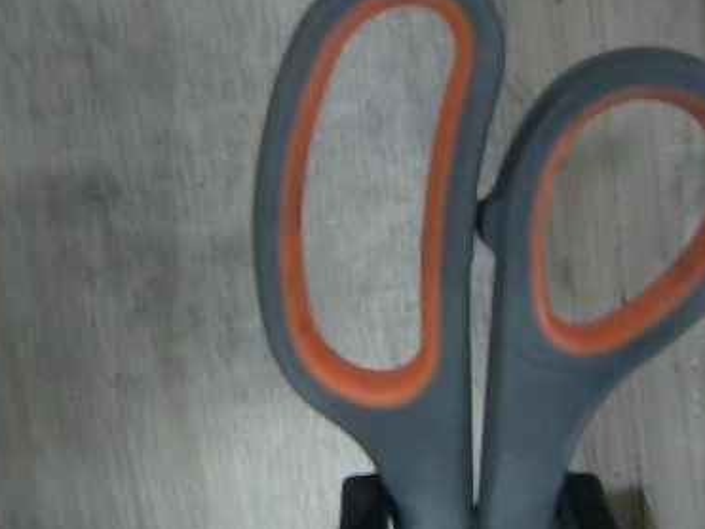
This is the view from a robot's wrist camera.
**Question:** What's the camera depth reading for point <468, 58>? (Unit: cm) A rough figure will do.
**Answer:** 13

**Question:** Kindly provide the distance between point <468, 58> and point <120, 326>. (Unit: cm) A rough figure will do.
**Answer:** 13

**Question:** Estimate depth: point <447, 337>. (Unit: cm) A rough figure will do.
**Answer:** 14

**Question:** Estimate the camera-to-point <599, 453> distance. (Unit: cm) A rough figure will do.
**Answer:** 25

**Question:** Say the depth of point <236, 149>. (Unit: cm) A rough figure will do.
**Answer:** 22

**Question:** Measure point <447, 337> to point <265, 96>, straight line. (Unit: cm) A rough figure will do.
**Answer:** 10

